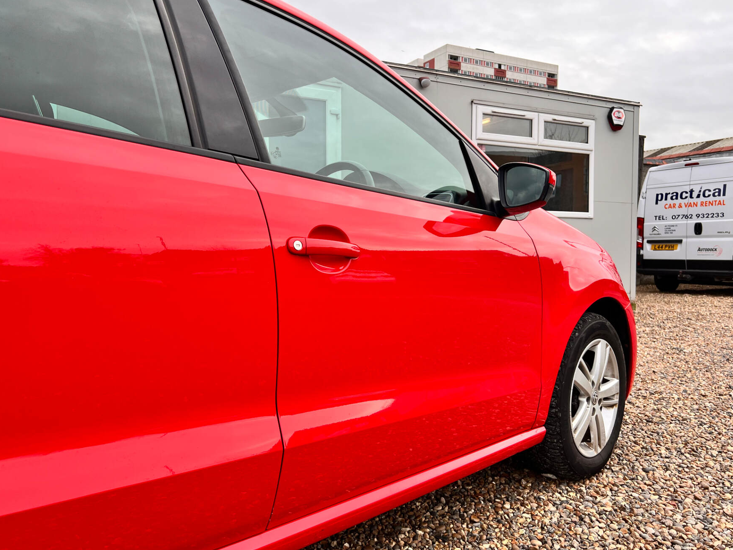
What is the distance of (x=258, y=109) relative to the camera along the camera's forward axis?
52.9 inches

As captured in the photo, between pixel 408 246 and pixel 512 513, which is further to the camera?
pixel 512 513

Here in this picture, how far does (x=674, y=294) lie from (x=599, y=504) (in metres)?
9.96

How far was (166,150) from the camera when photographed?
42.8 inches

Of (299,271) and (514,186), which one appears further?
(514,186)

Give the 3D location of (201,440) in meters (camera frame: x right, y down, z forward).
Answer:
(-0.32, 0.32, 1.04)

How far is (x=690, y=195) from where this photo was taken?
10.1 meters

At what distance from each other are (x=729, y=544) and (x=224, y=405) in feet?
6.26

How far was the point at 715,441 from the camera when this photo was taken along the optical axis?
2952mm

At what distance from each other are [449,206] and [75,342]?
1140 mm

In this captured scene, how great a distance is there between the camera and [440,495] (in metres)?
2.24

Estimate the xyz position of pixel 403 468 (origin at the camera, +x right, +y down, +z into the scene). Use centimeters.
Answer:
(10, 53, 152)

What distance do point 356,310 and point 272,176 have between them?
364 mm

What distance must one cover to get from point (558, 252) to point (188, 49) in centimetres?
147

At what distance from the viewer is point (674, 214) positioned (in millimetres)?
10278

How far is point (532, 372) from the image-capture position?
6.45 ft

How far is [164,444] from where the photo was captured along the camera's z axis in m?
0.99

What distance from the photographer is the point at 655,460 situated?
2.66m

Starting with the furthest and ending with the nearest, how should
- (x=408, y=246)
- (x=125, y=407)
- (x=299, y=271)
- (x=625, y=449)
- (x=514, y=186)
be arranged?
(x=625, y=449)
(x=514, y=186)
(x=408, y=246)
(x=299, y=271)
(x=125, y=407)

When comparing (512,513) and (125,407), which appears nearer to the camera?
(125,407)

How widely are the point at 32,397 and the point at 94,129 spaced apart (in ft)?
1.60

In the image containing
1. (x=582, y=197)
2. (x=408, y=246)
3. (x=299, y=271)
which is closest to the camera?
(x=299, y=271)

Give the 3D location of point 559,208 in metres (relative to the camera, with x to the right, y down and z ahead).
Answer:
(2.92, -1.01, 8.46)
